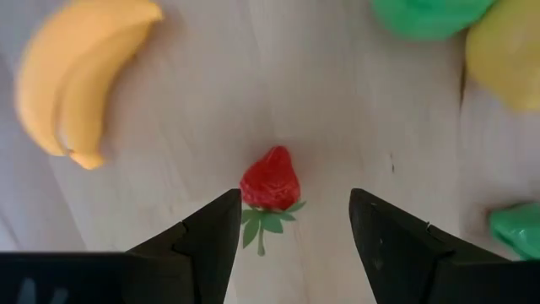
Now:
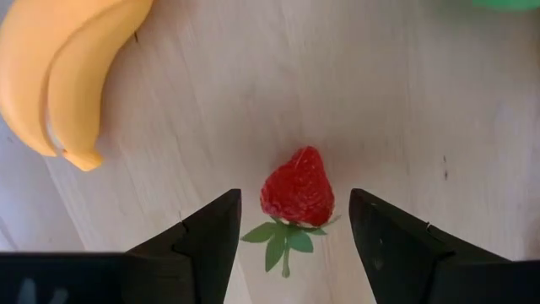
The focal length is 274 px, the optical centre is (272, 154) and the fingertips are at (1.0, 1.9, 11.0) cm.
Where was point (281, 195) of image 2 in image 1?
[256, 186]
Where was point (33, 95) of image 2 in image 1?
[48, 106]
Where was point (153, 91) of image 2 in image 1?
[148, 102]
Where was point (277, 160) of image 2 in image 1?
[252, 157]
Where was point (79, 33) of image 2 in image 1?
[85, 58]
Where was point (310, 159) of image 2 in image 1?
[280, 156]
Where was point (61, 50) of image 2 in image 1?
[69, 72]
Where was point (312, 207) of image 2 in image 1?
[281, 194]
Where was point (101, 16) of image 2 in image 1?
[106, 43]
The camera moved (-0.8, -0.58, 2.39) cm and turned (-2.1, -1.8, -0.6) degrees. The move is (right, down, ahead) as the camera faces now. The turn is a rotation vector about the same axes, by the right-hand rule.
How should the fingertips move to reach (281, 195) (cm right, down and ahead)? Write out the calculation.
Match in image 1: (256, 186)
Lens distortion: small
Corrected for the turn = (256, 186) rotated by (2.1, 1.8, 0.6) degrees = (264, 176)
Shift in y = 176 - 195 = -19 px
Pixels from centre = 176 - 154 = 22 px
Depth = (focal length × move down - pixels from centre × move ahead) / shift = (274 × (-0.58) - 22 × 2.39) / (-19) = (-158.92 - 52.58) / (-19) = -211.5 / (-19) = 11.1 cm
Right of the camera = (x - centre x) × depth / focal length = (281 - 272) × 11.1 / 274 = 0.4 cm
Down from the camera = (y - centre y) × depth / focal length = (195 - 154) × 11.1 / 274 = 1.7 cm
From the fingertips = (right, down, depth) - fingertips = (0.4, 1.7, 11.1) - (1.0, 1.9, 11.0) = (-0.6, -0.2, 0.1) cm
Would the fingertips close on that exact spot? yes
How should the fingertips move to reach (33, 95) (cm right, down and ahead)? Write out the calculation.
Match in image 1: (48, 106)
Lens distortion: small
Corrected for the turn = (48, 106) rotated by (2.1, 1.8, 0.6) degrees = (61, 95)
Shift in x = 61 - 33 = 28 px
Pixels from centre = 61 - 272 = -211 px
Depth = (focal length × move right - pixels from centre × move ahead) / shift = (274 × (-0.8) - (-211) × 2.39) / 28 = (-219.2 - (-504.29)) / 28 = 285.09 / 28 = 10.2 cm
Right of the camera = (x - centre x) × depth / focal length = (33 - 272) × 10.2 / 274 = -8.9 cm
Down from the camera = (y - centre y) × depth / focal length = (95 - 154) × 10.2 / 274 = -2.2 cm
From the fingertips = (right, down, depth) - fingertips = (-8.9, -2.2, 10.2) - (1.0, 1.9, 11.0) = (-9.9, -4.1, -0.8) cm
Would the fingertips close on that exact spot? no
